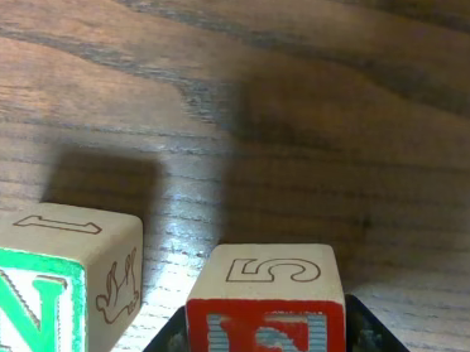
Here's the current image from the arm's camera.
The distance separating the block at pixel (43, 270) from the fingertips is 5 cm.
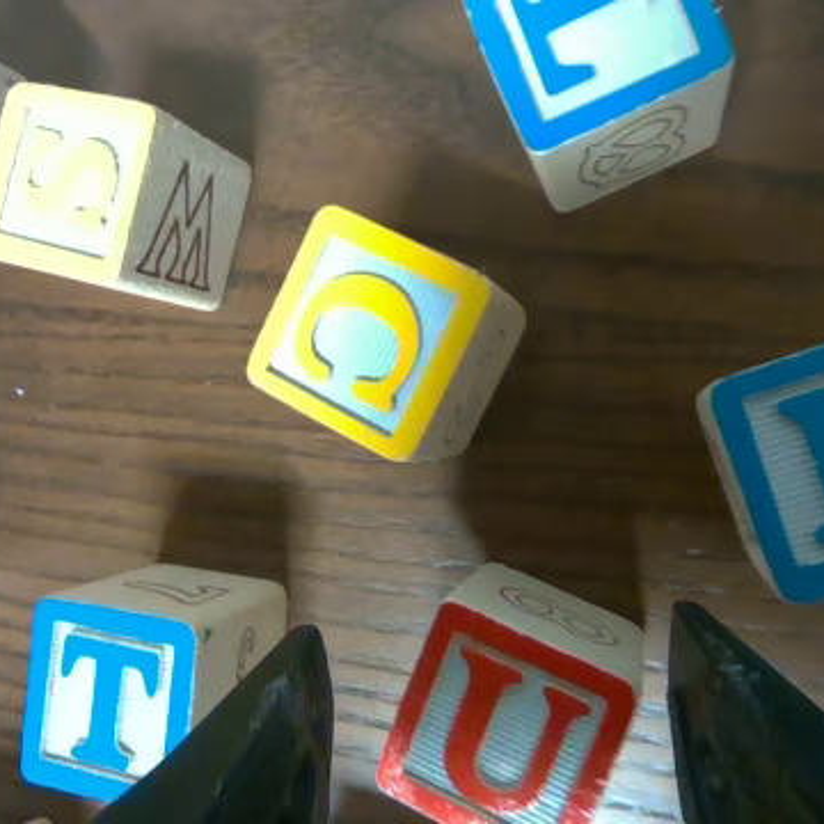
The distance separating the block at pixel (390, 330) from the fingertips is 5 cm.
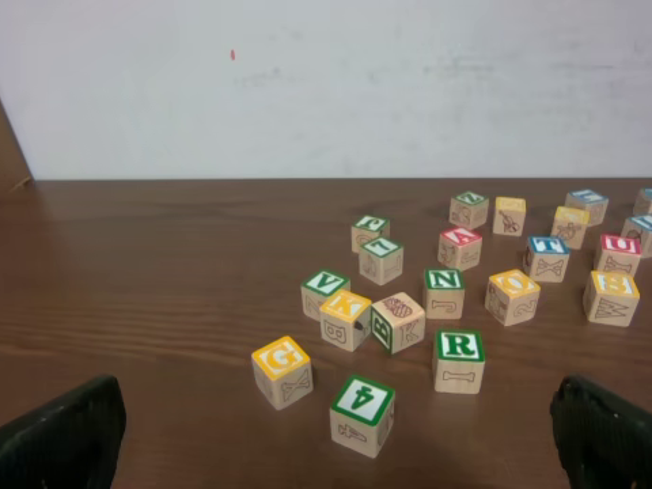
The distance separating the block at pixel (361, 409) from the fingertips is 17 cm.
